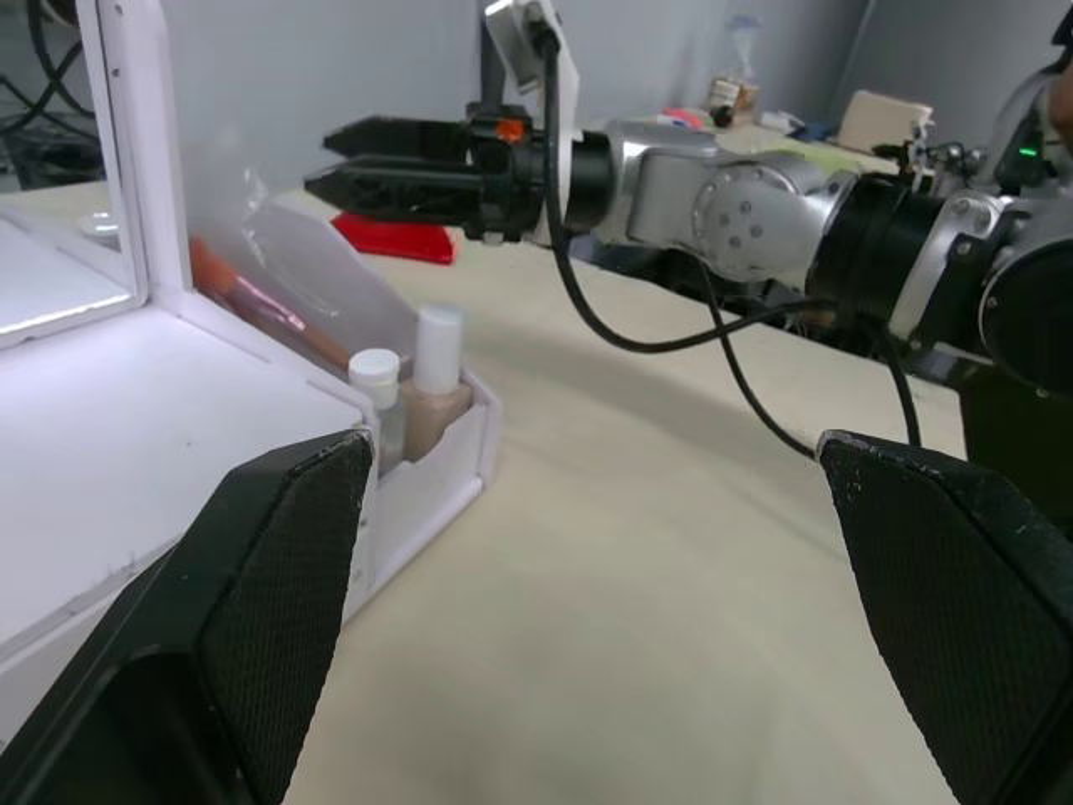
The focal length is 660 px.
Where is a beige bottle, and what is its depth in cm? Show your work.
Location: (438, 398)
Opposite edges: (432, 305), (439, 439)
Apparent size = √((439 - 432)² + (439 - 305)²) = 134 px
Actual size ≈ 7.3 cm
Distance = focal length · actual size / apparent size = 660 · 7.3 / 134 = 36.0 cm
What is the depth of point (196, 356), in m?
0.294
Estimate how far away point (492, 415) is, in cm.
38.7
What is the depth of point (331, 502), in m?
0.084
